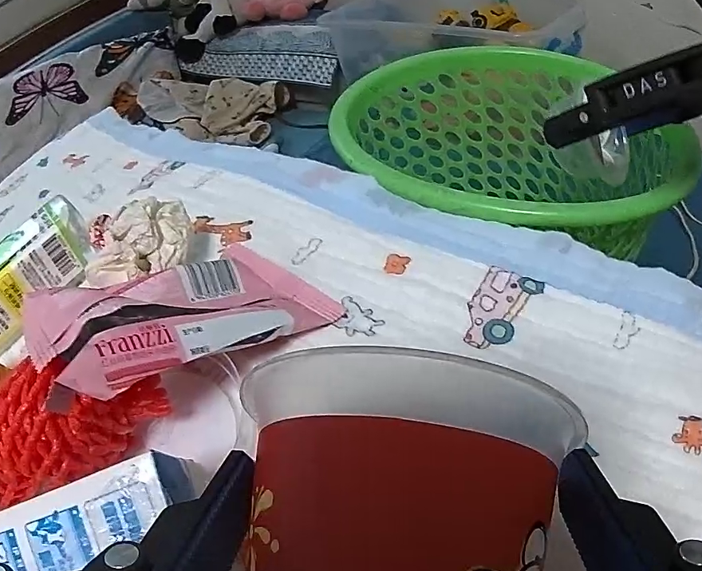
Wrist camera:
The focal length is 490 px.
Operator: Estimate depth: the point at [655, 277]. A rough figure will do.
Robot: 20cm
Operator: Estimate depth: the point at [400, 196]. A rough figure will do.
Robot: 27cm
Operator: Estimate depth: the point at [186, 541]. A rough figure will do.
Robot: 8cm
